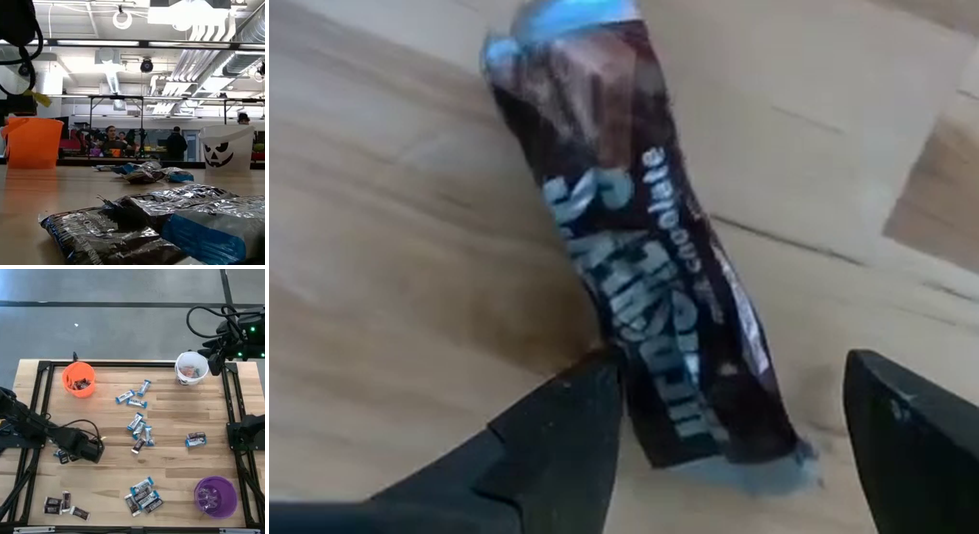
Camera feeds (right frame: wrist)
camera to the dark brown chocolate bar near (649,315) distance pls
(Unit: centimeters)
about 8.9 centimetres
What depth would a depth sensor at the camera report for the spot at pixel (470,257), in centimeters?
about 10.5 centimetres
Estimate how far from the lens the spot at pixel (894,190) is. (Unit: centimeters)
about 10.1 centimetres
the depth at the spot at pixel (440,155), in centimeters?
about 10.0 centimetres
Measured from the camera, is the spot at pixel (396,268) farther than the spot at pixel (494,488)? Return a boolean.
true
Can you tell how far the spot at pixel (349,191) is from the camera, in centimeters?
about 10.2 centimetres
Give the 3D distance separating the spot at pixel (440,155) and the dark brown chocolate bar near (649,315). (Unit: centimeters)
about 4.1 centimetres
Distance of the spot at pixel (908,186) from the lens, in centimeters?
about 10.0 centimetres
